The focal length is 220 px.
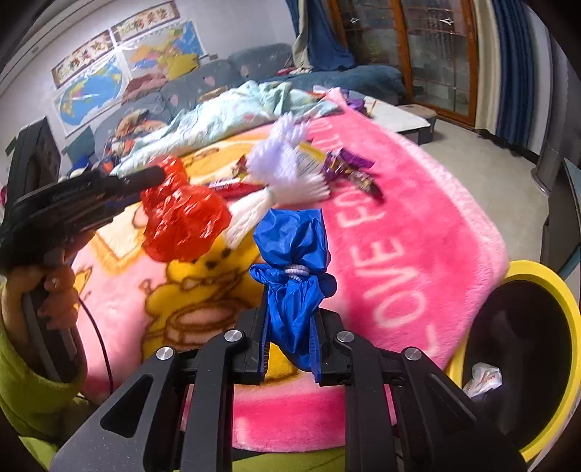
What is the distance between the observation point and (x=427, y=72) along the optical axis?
1.455 m

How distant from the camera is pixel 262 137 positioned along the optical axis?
0.462m

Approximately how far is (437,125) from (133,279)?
226.8cm

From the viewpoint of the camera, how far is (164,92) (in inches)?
71.36

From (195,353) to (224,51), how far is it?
3.324m

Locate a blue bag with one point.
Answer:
(291, 247)

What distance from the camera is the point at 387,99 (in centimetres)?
163.0

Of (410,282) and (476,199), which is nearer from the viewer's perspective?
(410,282)

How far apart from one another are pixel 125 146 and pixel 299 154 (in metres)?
1.988

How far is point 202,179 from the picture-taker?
15.43 inches

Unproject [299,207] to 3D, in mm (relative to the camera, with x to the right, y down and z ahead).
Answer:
(13, -37, 265)

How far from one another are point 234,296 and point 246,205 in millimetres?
104

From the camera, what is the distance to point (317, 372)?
6.6 cm

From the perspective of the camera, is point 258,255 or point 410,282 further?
point 258,255

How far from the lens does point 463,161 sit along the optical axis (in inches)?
43.07

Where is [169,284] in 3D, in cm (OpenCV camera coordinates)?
(-14.0, 5.4, 23.2)

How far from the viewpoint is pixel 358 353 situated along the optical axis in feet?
0.217

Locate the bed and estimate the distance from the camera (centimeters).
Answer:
[418,218], 20.9 centimeters

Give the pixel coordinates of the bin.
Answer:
(545, 291)

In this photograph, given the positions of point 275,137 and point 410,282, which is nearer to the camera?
point 410,282
